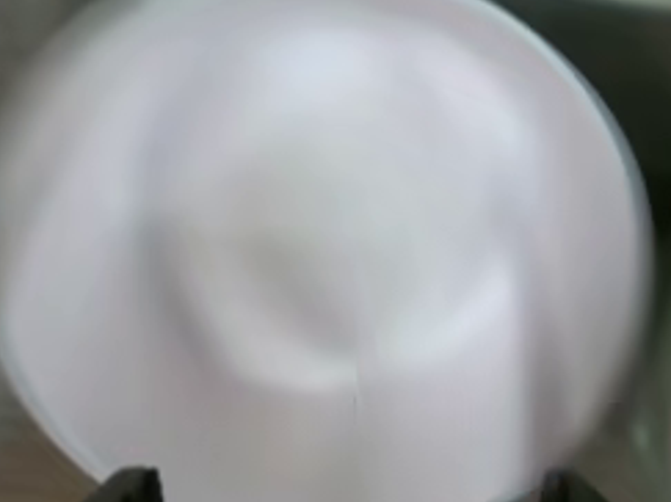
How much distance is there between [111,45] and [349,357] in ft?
0.25

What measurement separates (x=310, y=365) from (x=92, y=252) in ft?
0.16

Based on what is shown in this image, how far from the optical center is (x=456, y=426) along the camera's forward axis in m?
0.18

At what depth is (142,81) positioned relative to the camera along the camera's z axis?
15.4 cm

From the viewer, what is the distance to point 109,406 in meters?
0.18

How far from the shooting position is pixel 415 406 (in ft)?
0.60

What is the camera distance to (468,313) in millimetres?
178

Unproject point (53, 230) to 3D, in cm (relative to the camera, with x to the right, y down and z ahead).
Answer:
(-5.1, -0.4, 16.3)

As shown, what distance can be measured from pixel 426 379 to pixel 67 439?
7.0cm

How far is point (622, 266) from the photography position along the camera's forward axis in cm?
15.9

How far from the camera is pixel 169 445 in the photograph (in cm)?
18.0

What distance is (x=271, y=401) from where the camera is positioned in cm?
18.3

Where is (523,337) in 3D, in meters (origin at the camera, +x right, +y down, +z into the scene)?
(0.037, 0.017, 0.176)

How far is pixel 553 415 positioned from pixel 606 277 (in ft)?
0.10

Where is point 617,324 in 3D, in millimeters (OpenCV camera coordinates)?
(51, 13, 163)

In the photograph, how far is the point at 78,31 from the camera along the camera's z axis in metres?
0.21

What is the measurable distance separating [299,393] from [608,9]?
110 millimetres

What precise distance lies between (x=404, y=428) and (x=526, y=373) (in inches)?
1.06
